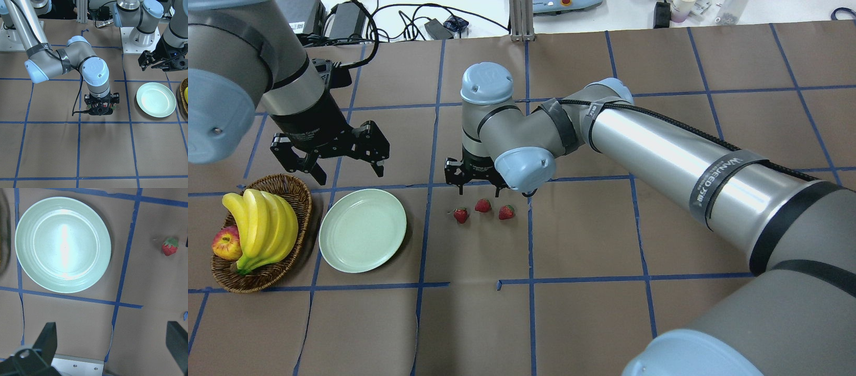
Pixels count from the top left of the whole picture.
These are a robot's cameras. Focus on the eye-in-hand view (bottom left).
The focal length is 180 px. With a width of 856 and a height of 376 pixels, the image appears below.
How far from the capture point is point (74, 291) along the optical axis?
1.340 feet

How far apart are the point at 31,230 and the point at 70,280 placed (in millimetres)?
132

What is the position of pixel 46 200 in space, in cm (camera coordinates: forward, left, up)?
(33.9, 8.8, 15.1)

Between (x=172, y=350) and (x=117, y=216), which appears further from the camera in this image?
(x=117, y=216)

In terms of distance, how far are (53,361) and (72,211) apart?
0.40 m

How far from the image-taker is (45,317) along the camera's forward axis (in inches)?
18.66

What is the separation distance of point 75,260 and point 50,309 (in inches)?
5.84

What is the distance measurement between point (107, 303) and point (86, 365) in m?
0.20

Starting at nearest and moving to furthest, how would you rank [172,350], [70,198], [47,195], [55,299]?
[172,350] < [70,198] < [47,195] < [55,299]

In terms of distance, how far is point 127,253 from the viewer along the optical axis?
392 mm

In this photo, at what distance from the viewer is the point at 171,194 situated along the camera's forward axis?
0.34 m

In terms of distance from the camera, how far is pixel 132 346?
1.619 feet

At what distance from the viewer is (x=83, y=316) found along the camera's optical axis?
465mm

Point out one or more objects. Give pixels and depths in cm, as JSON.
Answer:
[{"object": "plate", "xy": [62, 245], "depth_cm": 38.7}]

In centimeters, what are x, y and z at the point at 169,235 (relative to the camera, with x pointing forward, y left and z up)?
(37.1, -15.5, 9.5)

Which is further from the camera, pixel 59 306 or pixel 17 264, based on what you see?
pixel 59 306

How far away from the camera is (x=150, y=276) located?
408mm

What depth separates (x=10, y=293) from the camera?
0.45 m
